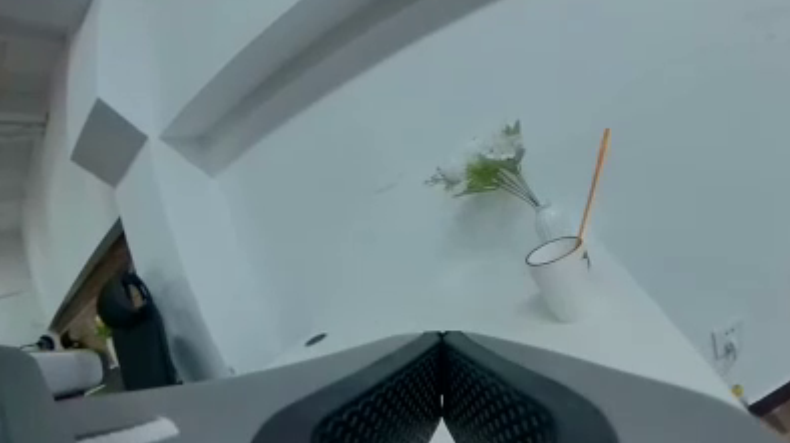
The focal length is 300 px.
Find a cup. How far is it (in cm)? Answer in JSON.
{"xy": [562, 261], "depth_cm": 34.0}
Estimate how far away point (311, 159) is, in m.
0.762
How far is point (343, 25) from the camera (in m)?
0.701
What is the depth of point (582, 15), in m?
0.571
